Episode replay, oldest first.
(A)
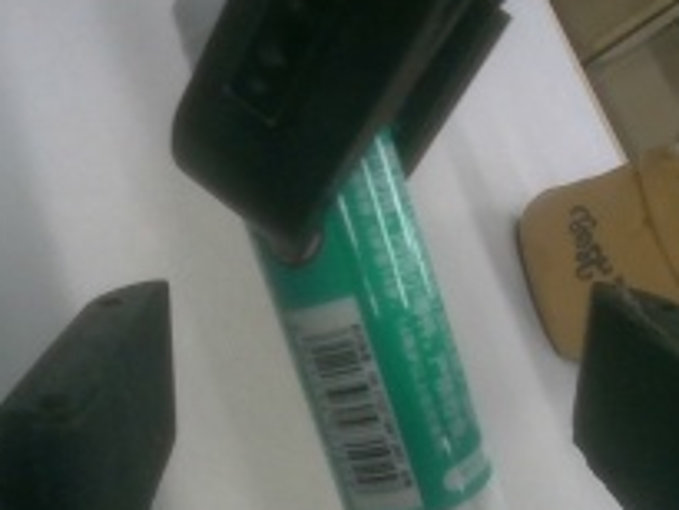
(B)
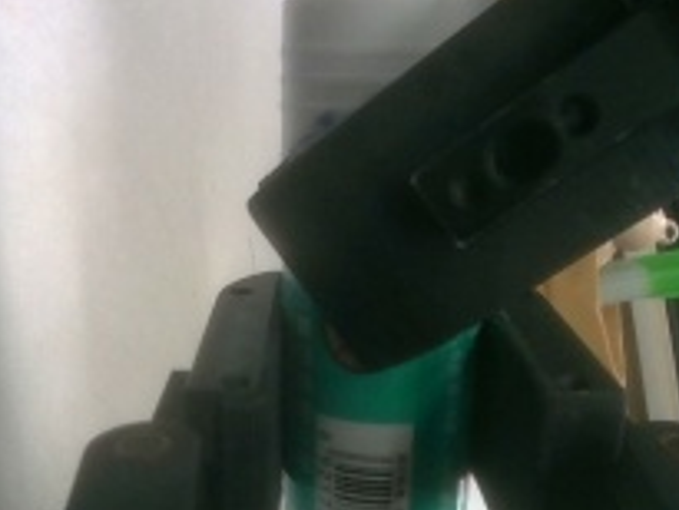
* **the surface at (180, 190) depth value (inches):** 6.8
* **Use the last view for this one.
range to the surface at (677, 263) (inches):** 12.2
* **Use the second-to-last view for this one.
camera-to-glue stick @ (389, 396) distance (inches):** 4.1
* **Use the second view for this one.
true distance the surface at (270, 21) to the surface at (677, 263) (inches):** 7.8
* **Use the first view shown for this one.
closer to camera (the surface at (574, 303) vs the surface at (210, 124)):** surface at (210, 124)
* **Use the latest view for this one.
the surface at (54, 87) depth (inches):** 5.5
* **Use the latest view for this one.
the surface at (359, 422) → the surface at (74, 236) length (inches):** 3.3
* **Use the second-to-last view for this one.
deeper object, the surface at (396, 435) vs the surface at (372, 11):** surface at (396, 435)
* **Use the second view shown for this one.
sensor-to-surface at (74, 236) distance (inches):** 5.5
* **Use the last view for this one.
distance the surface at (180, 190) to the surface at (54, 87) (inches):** 1.6
